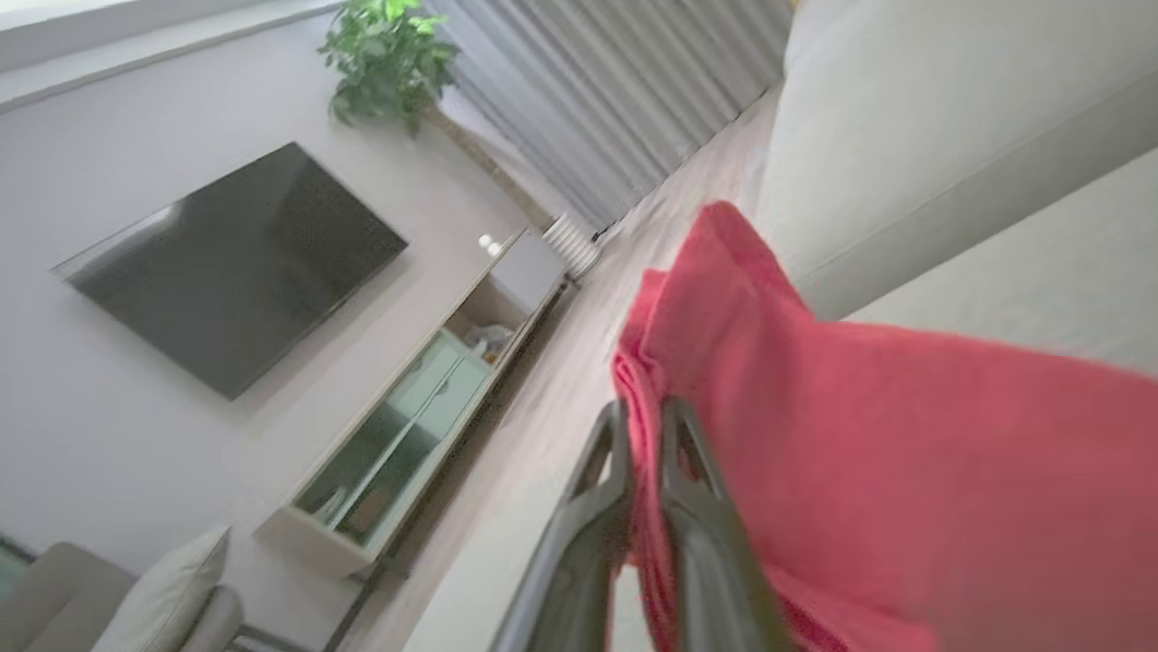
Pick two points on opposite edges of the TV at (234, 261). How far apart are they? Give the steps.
Actual span ~ 73.0 cm
Edges: (179, 199), (303, 339)
Apparent span = sqrt((303 - 179)**2 + (339 - 199)**2) = 187 px
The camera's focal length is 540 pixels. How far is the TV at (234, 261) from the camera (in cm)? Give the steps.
Distance = focal length * actual span / apparent span = 540 * 73.0 / 187 = 210.8 cm
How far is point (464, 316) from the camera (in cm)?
298.1
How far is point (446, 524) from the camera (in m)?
2.076
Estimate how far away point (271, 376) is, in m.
2.156
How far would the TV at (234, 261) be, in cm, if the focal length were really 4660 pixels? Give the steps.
Distance = focal length * actual span / apparent span = 4660 * 73.0 / 187 = 1819.1 cm
